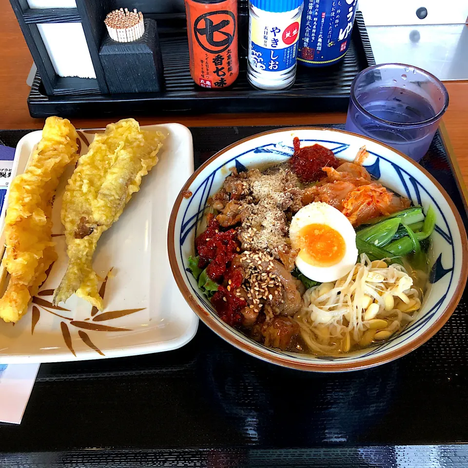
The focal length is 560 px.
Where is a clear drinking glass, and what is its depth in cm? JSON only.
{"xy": [397, 106], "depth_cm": 44.9}
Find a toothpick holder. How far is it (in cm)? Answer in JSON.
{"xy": [134, 63], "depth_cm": 46.2}
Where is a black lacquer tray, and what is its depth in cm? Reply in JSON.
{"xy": [230, 99], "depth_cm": 48.8}
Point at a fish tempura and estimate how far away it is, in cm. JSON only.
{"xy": [102, 199], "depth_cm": 41.4}
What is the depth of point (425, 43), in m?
0.613
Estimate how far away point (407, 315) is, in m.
0.361
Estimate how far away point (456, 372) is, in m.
0.362
